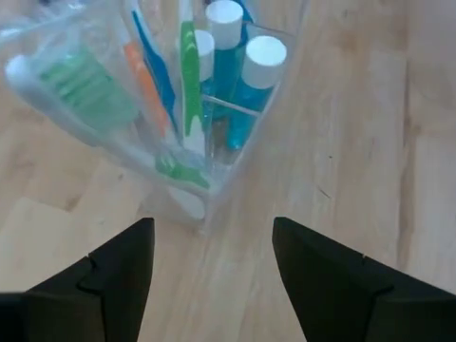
* **end-effector offset to the toothbrush seen at column 191, row 128 (centimeters):** left 0.6, up 1.8, forward 8.3
